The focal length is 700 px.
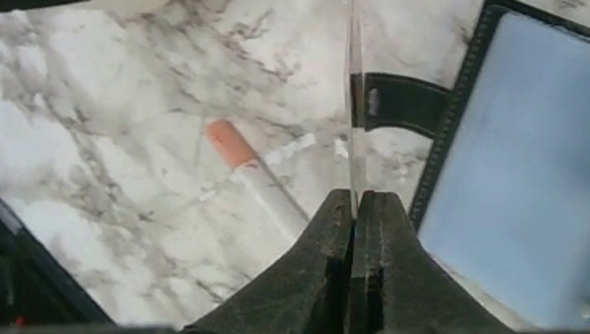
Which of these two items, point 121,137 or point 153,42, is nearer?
point 153,42

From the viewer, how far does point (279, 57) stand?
332mm

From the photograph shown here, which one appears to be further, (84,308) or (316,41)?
(84,308)

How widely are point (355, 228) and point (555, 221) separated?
13.5 cm

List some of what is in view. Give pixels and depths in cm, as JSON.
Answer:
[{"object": "open card holder", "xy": [529, 178], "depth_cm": 23.5}]

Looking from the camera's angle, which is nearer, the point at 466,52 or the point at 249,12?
the point at 466,52

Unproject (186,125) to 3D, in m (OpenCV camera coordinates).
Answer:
(-0.057, -0.023, 0.386)

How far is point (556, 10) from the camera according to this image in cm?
23.4

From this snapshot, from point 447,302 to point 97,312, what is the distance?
40.8 centimetres

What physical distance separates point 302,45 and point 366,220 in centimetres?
21.0

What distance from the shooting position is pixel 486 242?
0.249 m

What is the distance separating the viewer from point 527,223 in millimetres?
236

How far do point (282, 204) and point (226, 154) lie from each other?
41 millimetres

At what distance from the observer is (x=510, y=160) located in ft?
0.784

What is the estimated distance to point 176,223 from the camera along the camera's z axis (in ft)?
1.308

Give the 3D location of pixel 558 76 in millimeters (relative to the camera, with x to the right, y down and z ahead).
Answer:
(89, -30, 224)

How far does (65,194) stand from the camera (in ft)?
1.577

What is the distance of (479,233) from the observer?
0.823 feet
